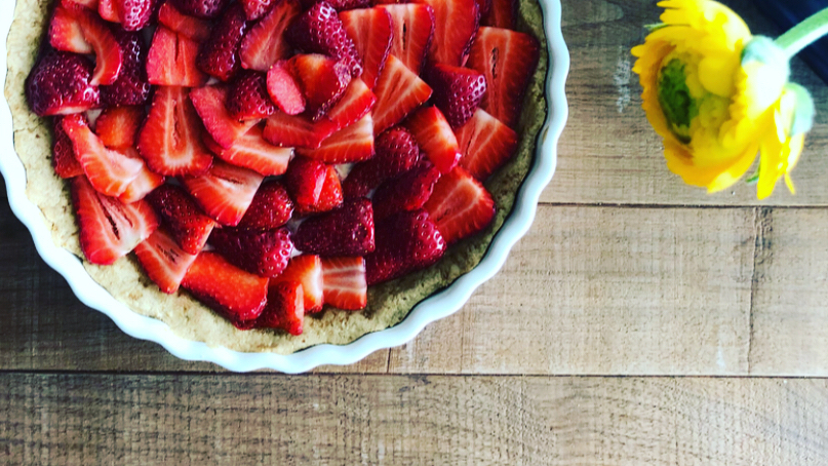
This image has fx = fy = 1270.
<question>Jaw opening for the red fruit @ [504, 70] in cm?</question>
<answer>2.8 centimeters</answer>
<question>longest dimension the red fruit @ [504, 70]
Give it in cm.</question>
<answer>4.4 centimeters</answer>
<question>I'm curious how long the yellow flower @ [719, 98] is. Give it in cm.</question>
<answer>8.1 centimeters</answer>
